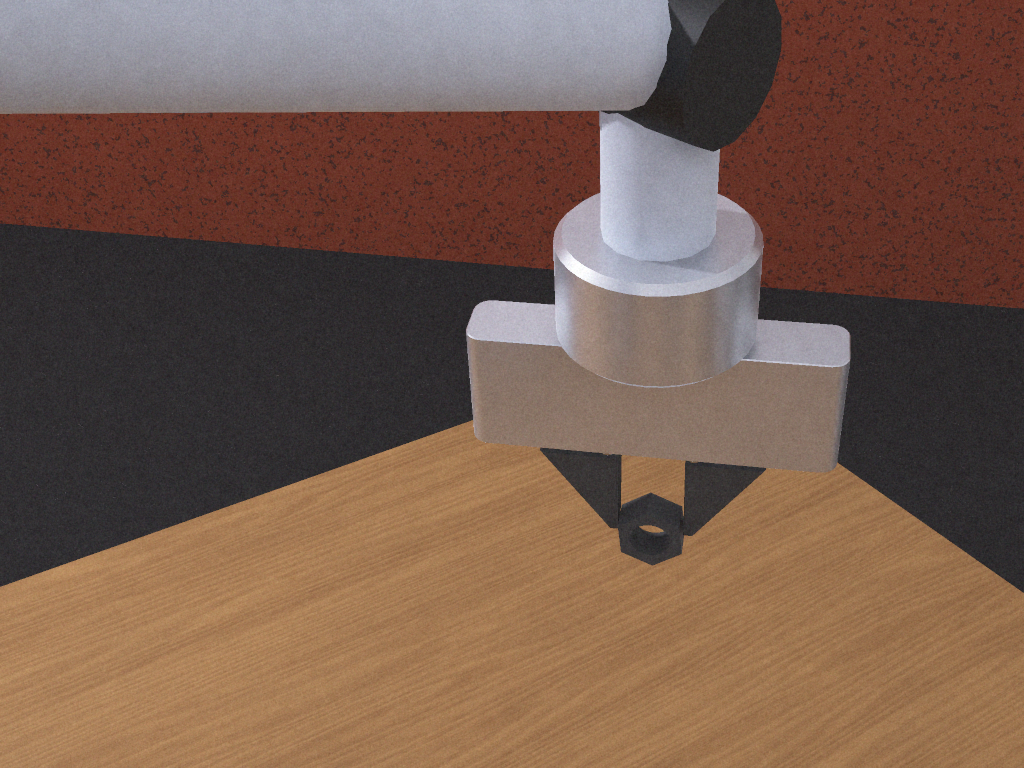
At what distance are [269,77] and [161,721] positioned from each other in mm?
583

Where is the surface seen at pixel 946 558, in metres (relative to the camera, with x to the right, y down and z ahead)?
(0.300, 0.121, 0.959)

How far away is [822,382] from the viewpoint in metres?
0.506

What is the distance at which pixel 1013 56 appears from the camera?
2380mm

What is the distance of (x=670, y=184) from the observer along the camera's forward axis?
18.14 inches

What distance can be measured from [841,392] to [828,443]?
2.4cm

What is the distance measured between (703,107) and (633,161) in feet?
0.116

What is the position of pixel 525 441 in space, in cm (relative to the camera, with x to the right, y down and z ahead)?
(0.5, 2.3, 55.1)

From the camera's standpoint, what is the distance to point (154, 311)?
8.241 ft

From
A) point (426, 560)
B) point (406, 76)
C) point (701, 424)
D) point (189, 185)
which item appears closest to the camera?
point (406, 76)

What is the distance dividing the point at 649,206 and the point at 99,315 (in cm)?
217.5

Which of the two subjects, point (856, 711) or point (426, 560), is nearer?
point (856, 711)

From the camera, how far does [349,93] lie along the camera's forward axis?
13.23 inches

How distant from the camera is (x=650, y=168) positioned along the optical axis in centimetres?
45.8

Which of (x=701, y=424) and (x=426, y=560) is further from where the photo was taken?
(x=426, y=560)

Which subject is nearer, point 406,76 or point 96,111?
point 96,111

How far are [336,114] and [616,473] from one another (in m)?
2.115

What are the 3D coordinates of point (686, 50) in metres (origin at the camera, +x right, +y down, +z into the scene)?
(0.052, -0.100, 0.416)

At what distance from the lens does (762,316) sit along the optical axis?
2576 mm

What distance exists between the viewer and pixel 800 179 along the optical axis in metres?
2.543

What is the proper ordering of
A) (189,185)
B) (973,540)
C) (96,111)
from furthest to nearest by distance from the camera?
(189,185)
(973,540)
(96,111)

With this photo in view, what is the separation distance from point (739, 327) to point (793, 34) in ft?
6.689

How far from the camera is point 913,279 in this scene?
262.8 cm
